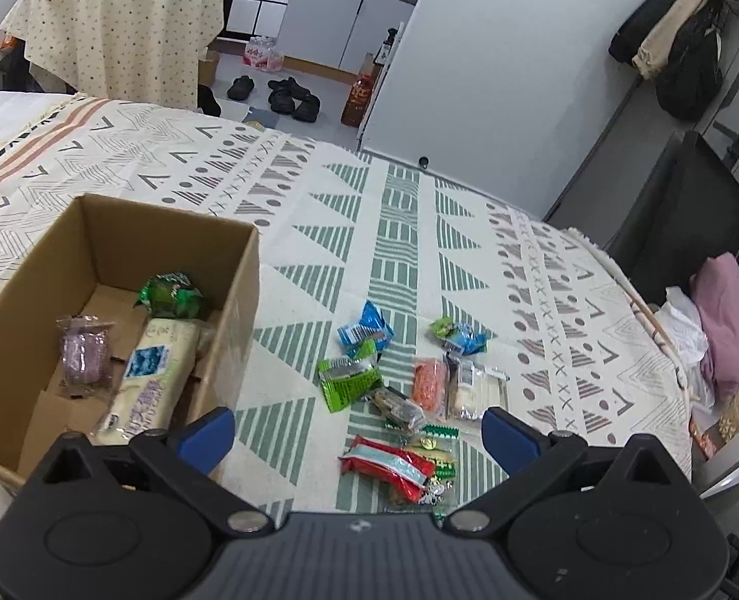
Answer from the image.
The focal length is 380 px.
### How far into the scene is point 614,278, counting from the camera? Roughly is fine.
Close to 60 cm.

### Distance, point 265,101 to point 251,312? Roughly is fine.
My estimate is 185 cm.

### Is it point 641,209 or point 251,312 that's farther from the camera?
The more distant is point 641,209.

